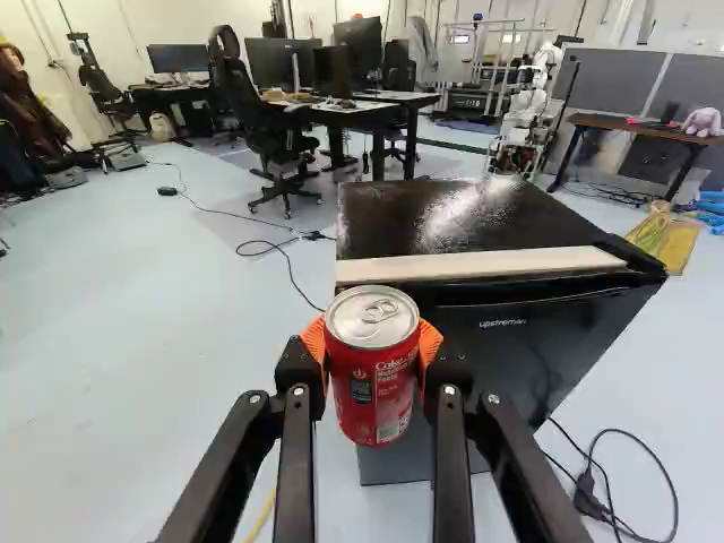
1. Need depth of the spot at pixel (267,152) from the camera.
Approx. 6.7 feet.
2. Estimate the distance between the camera and the spot at pixel (294,153).
Approx. 6.7 feet.
3. Estimate how far from the lens the spot at pixel (282,274) is.
Approx. 5.5 feet.
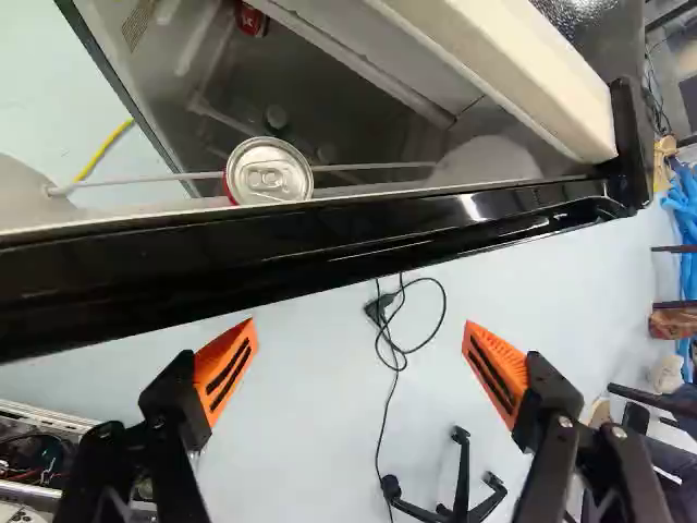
4. Need depth of the spot at pixel (463,475) from the camera.
Approx. 3.3 feet.
5. Estimate the distance between the camera and the spot at pixel (471,110).
Approx. 1.0 feet.
6. Estimate how far from the lens the spot at pixel (478,494) is.
Approx. 4.0 feet.
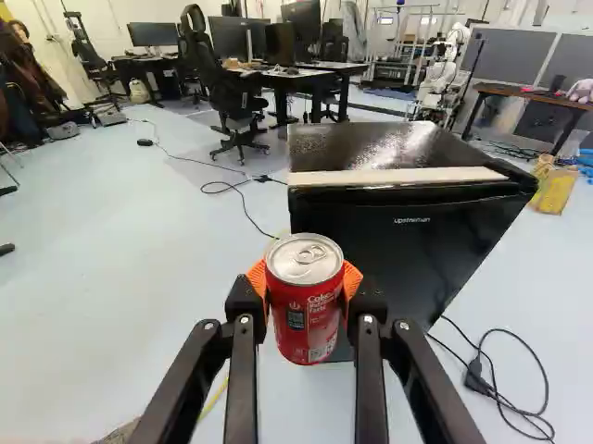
7. Need depth of the spot at pixel (538,343) from the camera.
Approx. 3.1 feet.
8. Estimate the distance between the camera and the red can seen at (307,324).
Approx. 0.6 feet.
9. Estimate how far from the lens the fridge seen at (409,240) is.
Approx. 1.5 feet.
